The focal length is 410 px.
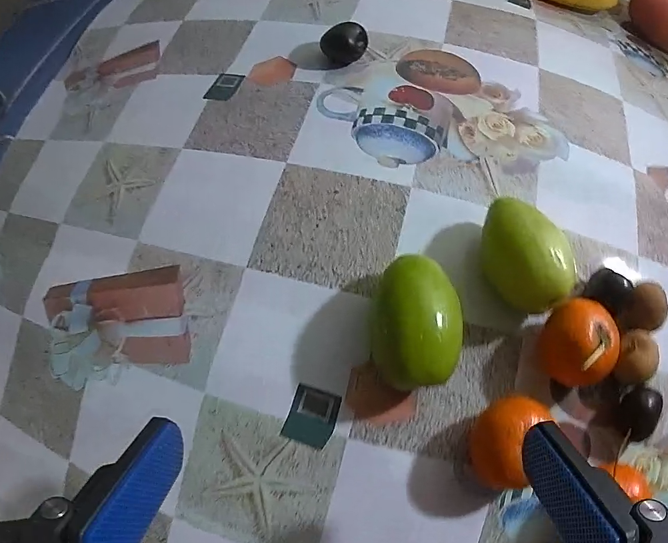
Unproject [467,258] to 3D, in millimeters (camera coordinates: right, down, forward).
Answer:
(63, -7, 188)

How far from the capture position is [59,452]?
166 millimetres

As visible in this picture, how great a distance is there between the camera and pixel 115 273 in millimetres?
199

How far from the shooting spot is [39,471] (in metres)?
0.162

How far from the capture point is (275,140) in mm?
221

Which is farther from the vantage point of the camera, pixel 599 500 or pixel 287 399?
pixel 287 399

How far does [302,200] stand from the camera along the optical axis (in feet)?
0.674

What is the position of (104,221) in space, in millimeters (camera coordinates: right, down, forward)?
(-134, -31, 212)

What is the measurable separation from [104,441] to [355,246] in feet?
0.519

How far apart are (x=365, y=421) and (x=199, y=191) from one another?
146mm

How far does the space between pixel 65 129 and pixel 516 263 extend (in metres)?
0.308

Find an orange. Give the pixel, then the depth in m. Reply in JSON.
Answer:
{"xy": [503, 442], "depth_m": 0.131}

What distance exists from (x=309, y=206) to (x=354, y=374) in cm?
8.6

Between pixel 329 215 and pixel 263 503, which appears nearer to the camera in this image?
pixel 263 503

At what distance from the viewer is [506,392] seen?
16.4cm

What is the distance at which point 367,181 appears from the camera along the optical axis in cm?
20.7

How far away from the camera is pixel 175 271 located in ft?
0.644

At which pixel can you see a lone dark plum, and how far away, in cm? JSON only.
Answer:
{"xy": [344, 43], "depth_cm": 22.3}

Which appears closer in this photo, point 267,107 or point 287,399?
point 287,399
